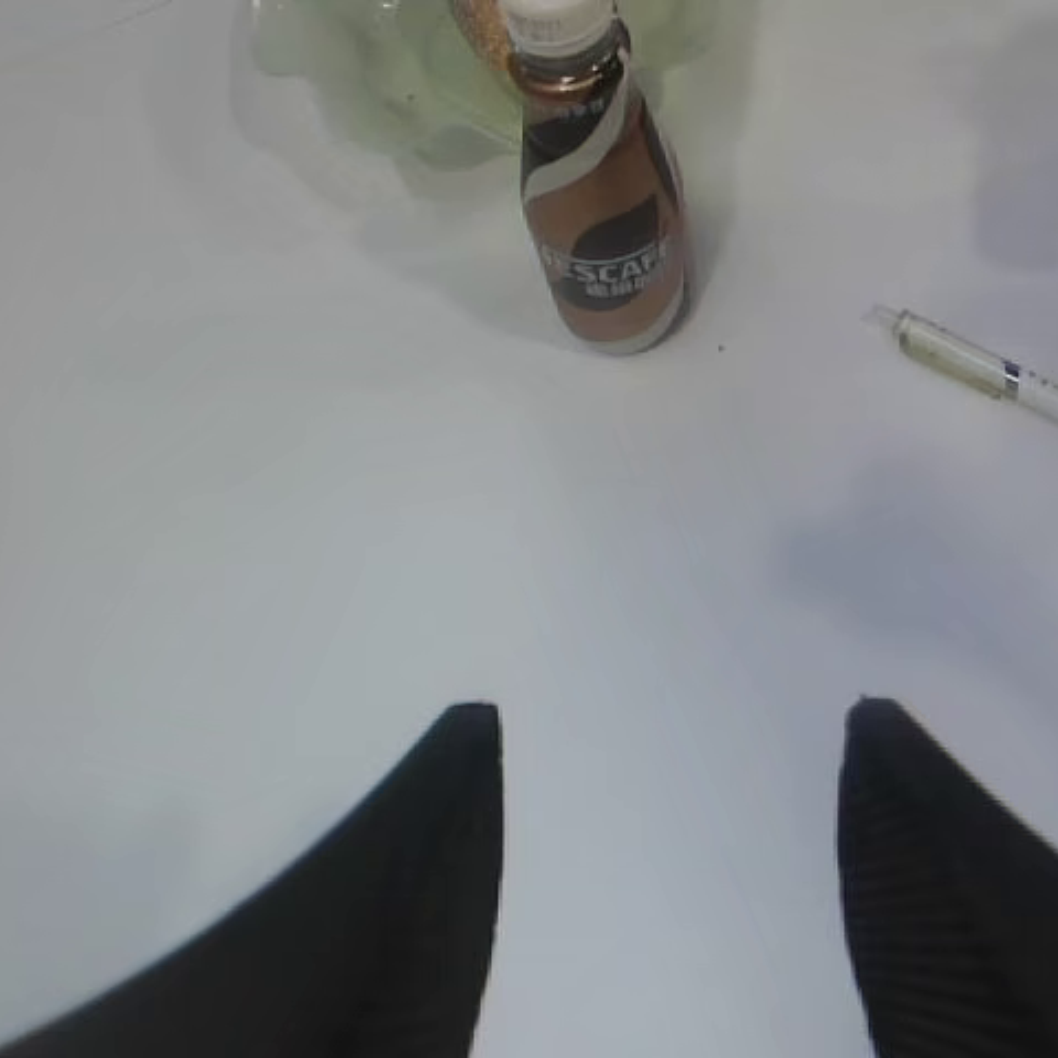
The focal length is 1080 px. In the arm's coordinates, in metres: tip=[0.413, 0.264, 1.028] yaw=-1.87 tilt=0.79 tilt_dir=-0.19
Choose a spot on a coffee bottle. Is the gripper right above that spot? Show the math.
Coffee bottle: pixel (600, 188)
Going straight down, the gripper lands at: (738, 910)
Error right in the image: about -0.038 m
Error up in the image: about 0.213 m
Image right, in the arm's axes = (cos(yaw), sin(yaw)) = (cos(-1.87), sin(-1.87)) = (-0.295, -0.956)
Image up, in the arm's axes = (-sin(yaw), cos(yaw)) = (0.956, -0.295)
Move = error right * image right + error up * image up = -0.038 * (-0.295, -0.956) + 0.213 * (0.956, -0.295) = (0.215, -0.027) m
Target = tip + move = (0.413, 0.264) + (0.215, -0.027) = (0.628, 0.237) m
Length of the move = sqrt(0.215^2 + (-0.027)^2) = 0.217 m
Lined up (within 0.02 m)? 0.217 >= 0.02, so no
